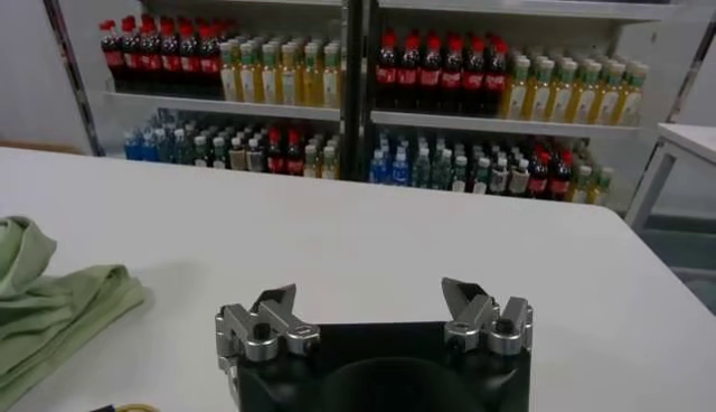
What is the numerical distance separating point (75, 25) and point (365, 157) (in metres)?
1.156

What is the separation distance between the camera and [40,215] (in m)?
0.496

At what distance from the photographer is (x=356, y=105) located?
1197 millimetres

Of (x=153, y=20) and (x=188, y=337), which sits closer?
(x=188, y=337)

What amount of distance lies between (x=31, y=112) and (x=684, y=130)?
3022 mm

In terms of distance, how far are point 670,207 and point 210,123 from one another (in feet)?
7.788

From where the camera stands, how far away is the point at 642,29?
1260mm

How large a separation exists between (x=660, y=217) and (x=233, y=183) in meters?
2.341

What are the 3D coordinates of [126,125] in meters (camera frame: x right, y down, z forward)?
(-0.964, -0.346, 1.508)

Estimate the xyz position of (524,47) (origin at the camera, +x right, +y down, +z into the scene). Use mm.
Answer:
(623, -626, 1418)

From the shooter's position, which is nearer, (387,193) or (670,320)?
(670,320)

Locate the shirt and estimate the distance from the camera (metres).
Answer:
[50, 308], 0.346 metres

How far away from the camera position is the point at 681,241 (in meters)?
1.991

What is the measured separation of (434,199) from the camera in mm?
575

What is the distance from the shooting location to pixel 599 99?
1.180 m

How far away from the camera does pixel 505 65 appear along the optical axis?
3.901 feet

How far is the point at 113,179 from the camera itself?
1.921ft

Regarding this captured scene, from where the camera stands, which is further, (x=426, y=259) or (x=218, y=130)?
(x=218, y=130)
